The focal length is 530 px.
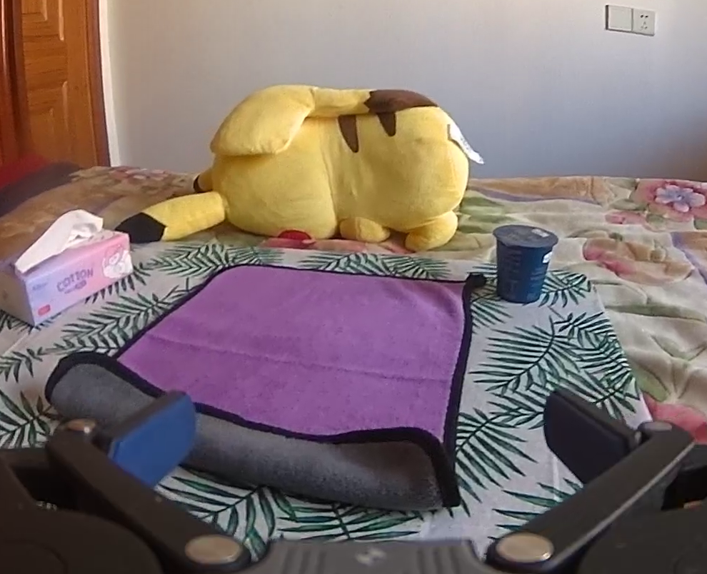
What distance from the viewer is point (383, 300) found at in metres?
0.529

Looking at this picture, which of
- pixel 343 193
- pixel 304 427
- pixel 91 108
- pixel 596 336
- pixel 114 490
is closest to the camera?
pixel 114 490

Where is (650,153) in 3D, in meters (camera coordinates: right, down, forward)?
(0.988, -0.441, 1.523)

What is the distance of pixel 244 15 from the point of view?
1.650 meters

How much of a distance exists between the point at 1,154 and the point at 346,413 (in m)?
0.969

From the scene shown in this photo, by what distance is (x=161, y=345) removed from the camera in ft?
1.468

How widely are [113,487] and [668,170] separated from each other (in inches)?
73.75

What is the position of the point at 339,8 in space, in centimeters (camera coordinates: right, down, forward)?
(-5.2, -91.5, 157.7)

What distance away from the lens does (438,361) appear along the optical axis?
1.394ft

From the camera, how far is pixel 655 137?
1.496 m

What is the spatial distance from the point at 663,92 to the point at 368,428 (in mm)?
1639

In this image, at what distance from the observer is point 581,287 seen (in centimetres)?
55.9

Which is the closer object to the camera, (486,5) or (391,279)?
(391,279)

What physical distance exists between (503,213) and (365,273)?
355mm

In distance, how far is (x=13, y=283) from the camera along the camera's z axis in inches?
18.55

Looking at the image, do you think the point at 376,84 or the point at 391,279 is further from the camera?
the point at 376,84

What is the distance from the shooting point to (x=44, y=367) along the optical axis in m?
0.398

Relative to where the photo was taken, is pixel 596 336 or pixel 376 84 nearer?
pixel 596 336

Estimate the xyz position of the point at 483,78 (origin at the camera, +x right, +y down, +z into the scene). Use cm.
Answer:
(41.4, -66.9, 157.2)

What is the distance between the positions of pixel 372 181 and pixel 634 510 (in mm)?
684

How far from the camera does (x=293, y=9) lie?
1.608 m

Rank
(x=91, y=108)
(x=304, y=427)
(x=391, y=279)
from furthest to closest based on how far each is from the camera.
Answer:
1. (x=91, y=108)
2. (x=391, y=279)
3. (x=304, y=427)

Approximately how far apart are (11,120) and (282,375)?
0.910 m
